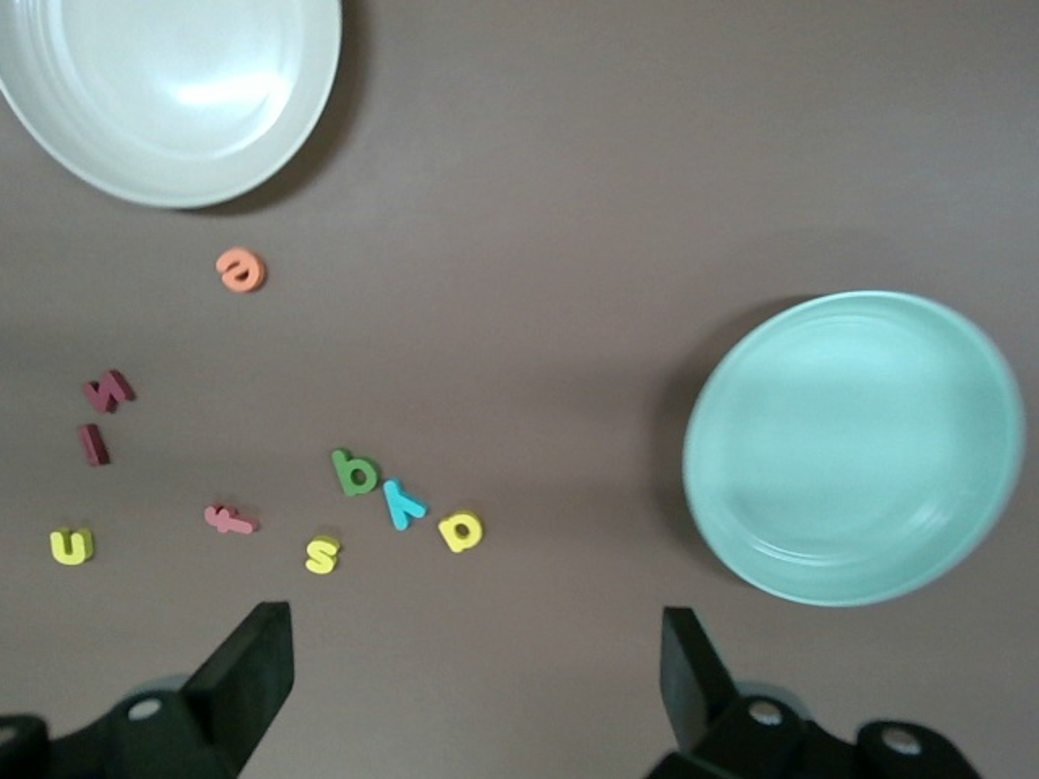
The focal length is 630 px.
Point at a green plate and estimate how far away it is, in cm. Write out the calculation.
Location: (856, 430)
Endpoints: (853, 292), (853, 604)
Apparent size = 604 - 292 = 312 px
Physical size ≈ 19.9 cm
Distance = focal length · physical size / apparent size = 630 · 19.9 / 312 = 40.2 cm
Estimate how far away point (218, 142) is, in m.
0.371
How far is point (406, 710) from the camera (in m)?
0.457
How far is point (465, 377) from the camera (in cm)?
40.3
